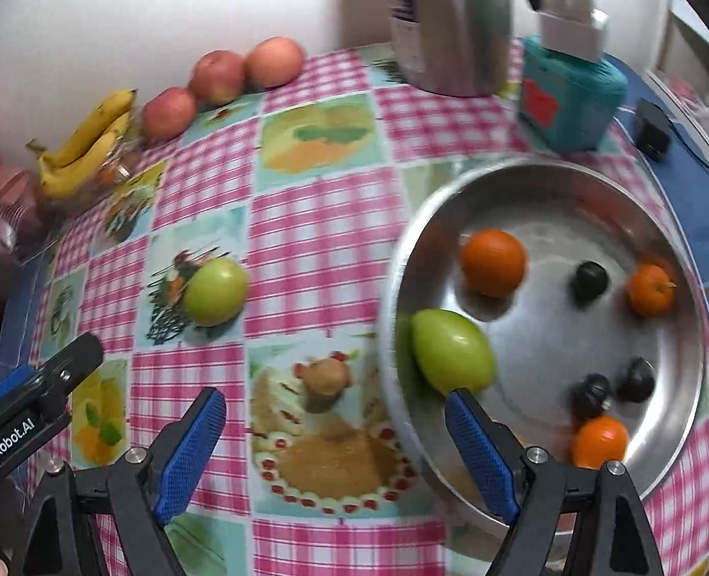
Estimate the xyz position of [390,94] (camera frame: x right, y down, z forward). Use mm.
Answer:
(40, -199, 276)

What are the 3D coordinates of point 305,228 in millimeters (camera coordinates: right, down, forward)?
(-36, -45, 230)

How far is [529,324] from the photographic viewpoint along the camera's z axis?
17.2cm

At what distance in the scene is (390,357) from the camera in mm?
150

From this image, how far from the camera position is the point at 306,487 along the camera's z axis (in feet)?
0.529

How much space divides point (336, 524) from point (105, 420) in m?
0.234

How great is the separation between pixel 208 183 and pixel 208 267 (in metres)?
0.132

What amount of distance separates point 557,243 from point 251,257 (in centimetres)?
22.7

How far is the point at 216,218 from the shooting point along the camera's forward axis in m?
0.255

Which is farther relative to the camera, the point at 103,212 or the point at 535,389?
the point at 103,212

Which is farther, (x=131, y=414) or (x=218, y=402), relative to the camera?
(x=131, y=414)

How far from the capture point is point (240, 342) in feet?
0.677

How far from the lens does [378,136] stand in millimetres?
251

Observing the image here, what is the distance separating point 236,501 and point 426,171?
278mm

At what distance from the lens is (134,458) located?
58 mm

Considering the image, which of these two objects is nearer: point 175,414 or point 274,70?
point 175,414

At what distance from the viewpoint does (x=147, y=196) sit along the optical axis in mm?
298

